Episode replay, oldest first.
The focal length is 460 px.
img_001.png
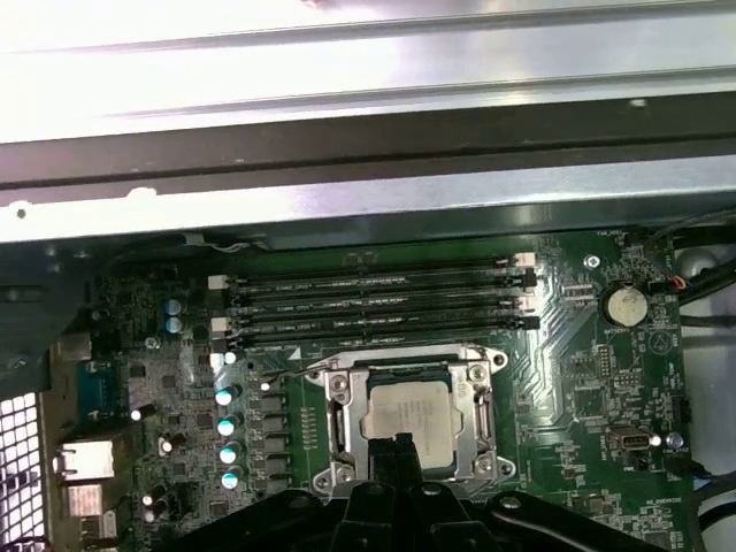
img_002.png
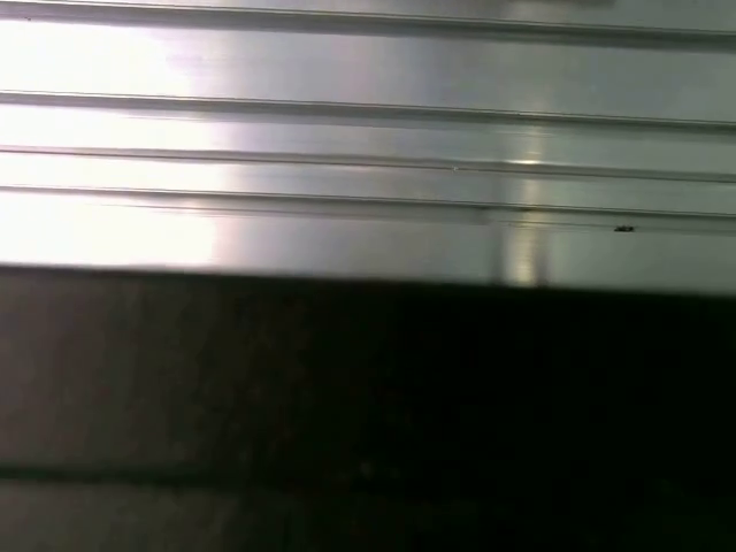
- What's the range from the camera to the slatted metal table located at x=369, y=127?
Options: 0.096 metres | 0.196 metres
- 0.196 metres
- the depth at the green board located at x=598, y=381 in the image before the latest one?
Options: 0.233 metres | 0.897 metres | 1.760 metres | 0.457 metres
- 0.233 metres
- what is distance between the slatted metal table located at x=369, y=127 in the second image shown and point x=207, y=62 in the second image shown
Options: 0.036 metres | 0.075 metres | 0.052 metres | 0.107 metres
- 0.075 metres
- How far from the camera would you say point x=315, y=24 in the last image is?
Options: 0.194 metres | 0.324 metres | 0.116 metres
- 0.194 metres
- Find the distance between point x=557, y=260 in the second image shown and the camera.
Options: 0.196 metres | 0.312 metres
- 0.196 metres
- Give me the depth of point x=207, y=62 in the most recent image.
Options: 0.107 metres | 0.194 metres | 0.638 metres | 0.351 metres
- 0.194 metres
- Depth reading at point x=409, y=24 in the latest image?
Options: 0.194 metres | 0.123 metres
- 0.194 metres
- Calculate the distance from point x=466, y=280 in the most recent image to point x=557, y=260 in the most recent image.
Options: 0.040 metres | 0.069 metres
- 0.040 metres
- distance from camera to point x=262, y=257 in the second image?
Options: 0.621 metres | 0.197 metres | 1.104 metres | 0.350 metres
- 0.197 metres
